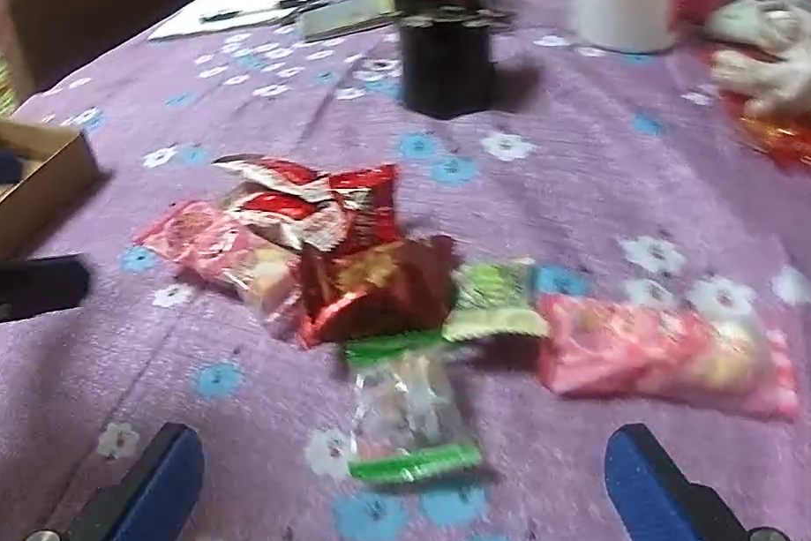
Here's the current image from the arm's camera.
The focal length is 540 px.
(1) How long is the dark red snack packet located at <391, 289> in actual size? Measure in cm. Number only.
Solution: 5.6
